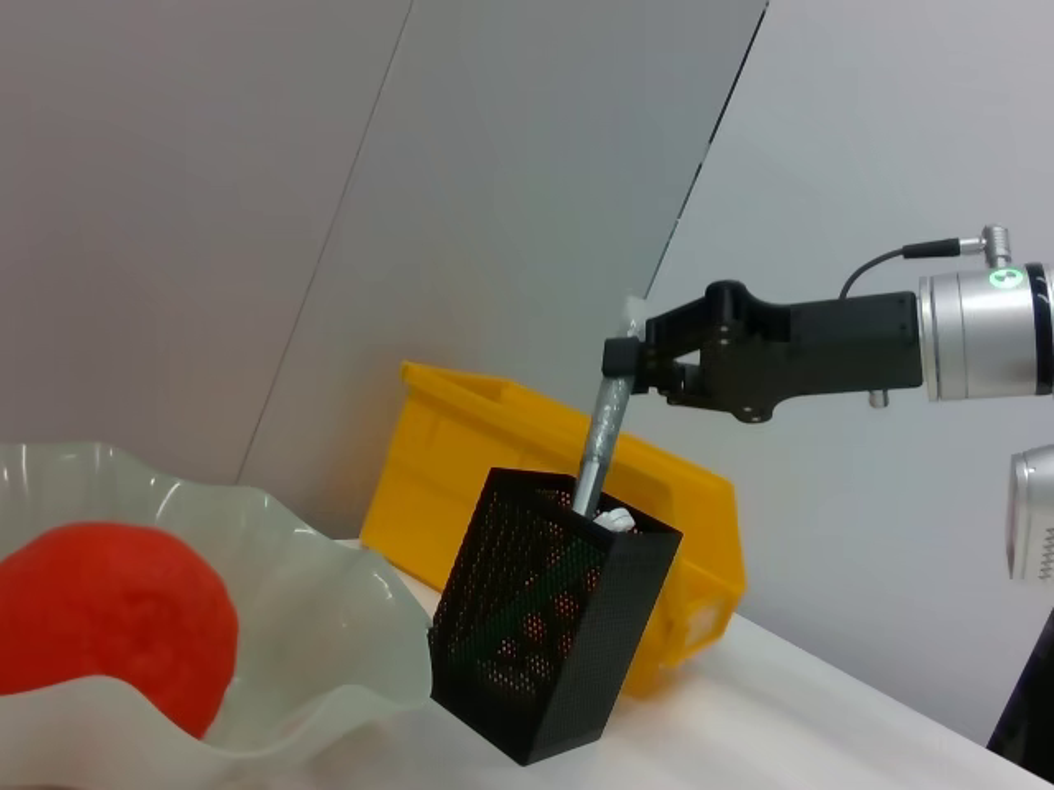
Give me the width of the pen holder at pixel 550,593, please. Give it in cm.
~9.3 centimeters.
